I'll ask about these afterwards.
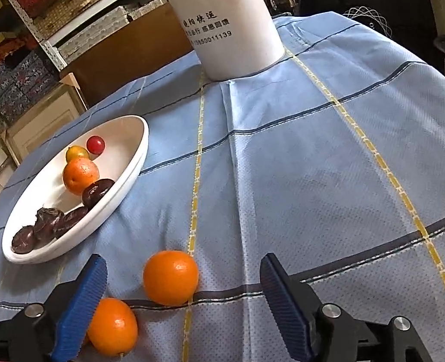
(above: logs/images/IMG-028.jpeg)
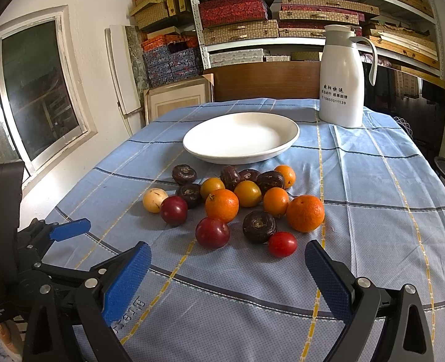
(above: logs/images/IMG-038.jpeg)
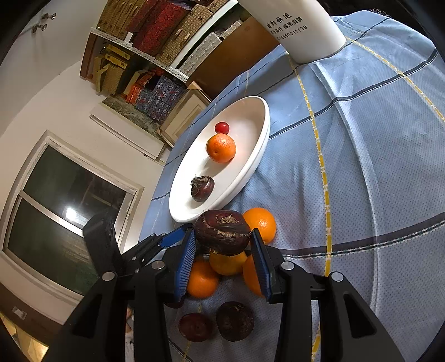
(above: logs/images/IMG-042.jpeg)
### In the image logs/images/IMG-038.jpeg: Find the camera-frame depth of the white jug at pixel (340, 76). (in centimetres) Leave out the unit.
37.9

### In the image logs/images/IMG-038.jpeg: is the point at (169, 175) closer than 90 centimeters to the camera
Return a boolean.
True

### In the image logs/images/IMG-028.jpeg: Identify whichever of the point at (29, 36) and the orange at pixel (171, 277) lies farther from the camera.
point at (29, 36)

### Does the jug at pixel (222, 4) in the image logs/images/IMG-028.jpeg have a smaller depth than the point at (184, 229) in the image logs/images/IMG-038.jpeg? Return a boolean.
False

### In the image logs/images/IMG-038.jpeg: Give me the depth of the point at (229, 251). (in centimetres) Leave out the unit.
21.4

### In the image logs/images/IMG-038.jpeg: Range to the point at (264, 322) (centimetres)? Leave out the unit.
13.6

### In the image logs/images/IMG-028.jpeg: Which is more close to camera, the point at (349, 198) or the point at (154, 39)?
point at (349, 198)

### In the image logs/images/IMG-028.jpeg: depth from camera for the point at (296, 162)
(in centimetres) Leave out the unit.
21.4

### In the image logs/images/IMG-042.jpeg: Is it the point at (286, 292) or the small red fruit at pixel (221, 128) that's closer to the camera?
point at (286, 292)

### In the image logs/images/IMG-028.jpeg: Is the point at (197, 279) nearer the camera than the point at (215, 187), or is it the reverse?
point at (197, 279)

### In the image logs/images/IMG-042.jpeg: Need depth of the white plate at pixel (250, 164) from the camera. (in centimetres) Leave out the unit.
18.6

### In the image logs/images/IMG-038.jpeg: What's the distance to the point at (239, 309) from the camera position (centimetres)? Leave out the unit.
15.3

